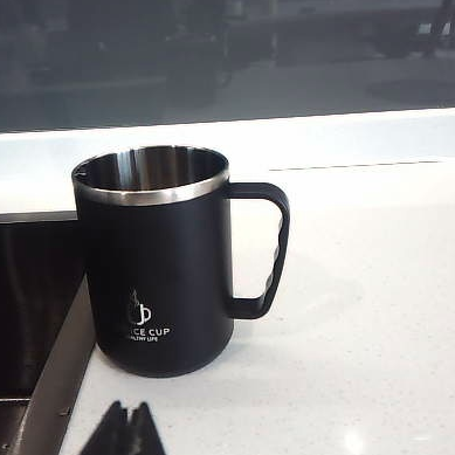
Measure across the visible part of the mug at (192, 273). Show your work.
Real size ≈ 12.7 cm
Edges: (173, 146), (206, 363)
Size in the image = √((206 − 173)² + (363 − 146)²) = 219 px
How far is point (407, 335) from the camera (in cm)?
31.2
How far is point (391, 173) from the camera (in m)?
0.573
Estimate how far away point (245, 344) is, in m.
0.311
